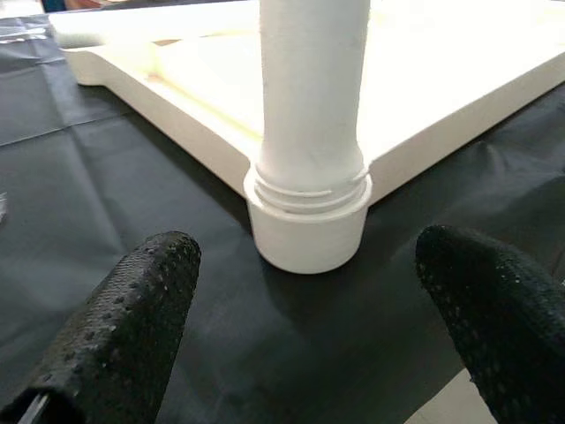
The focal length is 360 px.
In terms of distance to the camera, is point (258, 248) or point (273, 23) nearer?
point (273, 23)

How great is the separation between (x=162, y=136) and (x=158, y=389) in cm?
25.4

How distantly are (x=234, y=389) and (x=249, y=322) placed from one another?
0.028 meters

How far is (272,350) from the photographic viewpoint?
0.149 m

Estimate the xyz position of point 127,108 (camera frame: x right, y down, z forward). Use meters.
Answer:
(-0.147, -0.098, 0.337)

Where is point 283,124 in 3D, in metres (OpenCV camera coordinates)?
(0.000, -0.032, 0.133)

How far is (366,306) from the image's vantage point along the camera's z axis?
0.548ft

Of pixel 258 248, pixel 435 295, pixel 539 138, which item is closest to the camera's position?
pixel 435 295

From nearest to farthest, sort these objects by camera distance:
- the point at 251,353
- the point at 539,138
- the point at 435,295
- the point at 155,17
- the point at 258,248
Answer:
the point at 435,295, the point at 251,353, the point at 258,248, the point at 539,138, the point at 155,17

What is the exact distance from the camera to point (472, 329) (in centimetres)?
7.6

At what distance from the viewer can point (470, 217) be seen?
208 mm

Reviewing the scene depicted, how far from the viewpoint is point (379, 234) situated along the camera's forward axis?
196 millimetres

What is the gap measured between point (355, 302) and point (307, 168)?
0.070 metres

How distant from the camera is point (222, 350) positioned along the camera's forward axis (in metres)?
0.147

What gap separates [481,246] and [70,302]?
0.171m

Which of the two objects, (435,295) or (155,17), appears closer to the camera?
(435,295)

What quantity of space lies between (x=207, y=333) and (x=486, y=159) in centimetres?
22.0

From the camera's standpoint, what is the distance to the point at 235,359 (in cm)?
14.5

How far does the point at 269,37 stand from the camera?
11.6 centimetres

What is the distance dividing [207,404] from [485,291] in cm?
10.8

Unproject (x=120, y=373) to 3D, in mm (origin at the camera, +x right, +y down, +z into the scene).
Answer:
(-26, 26, 58)

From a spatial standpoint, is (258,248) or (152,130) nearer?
(258,248)

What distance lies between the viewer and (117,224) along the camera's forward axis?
20.9cm
